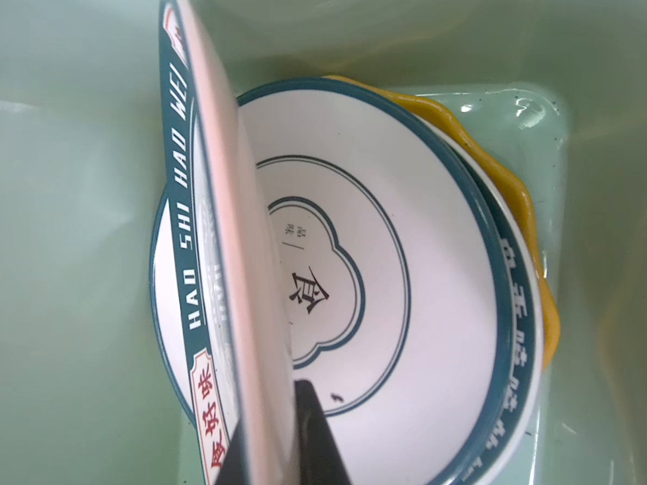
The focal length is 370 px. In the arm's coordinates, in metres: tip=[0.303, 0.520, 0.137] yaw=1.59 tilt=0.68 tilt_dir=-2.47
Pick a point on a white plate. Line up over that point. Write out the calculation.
White plate: at (396, 285)
Going straight down, the gripper lands at: (336, 336)
Gap right in the picture ≈ 0.023 m
Gap up in the picture ≈ 0.021 m
Picture right, in the arm's axes = (cos(yaw), sin(yaw)) = (cos(1.59), sin(1.59)) = (-0.019, 1.000)
Picture up, in the arm's axes = (-sin(yaw), cos(yaw)) = (-1.000, -0.019)
Move = gap right × picture right + gap up × picture up = 0.023 × (-0.019, 1.000) + 0.021 × (-1.000, -0.019) = (-0.021, 0.023) m
New position = tip + move = (0.303, 0.520) + (-0.021, 0.023) = (0.282, 0.543) m
Distance to move = √((-0.021)² + 0.023²) = 0.031 m
Lined up before moving (within 0.02 m)? 0.031 ≥ 0.02, so no
